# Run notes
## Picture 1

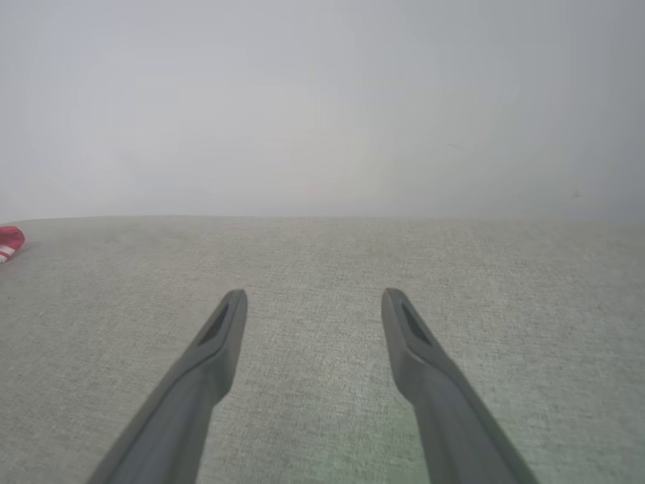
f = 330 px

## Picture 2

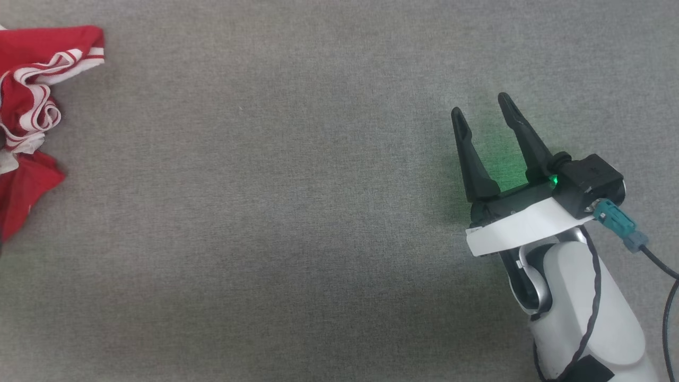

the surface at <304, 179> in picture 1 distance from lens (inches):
21
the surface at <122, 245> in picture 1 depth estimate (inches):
13
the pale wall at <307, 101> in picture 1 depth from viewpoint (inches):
18
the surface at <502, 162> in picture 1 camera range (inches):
18
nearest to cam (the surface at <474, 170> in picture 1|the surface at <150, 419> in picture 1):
surface at <150, 419> in picture 1
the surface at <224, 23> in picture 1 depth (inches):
17
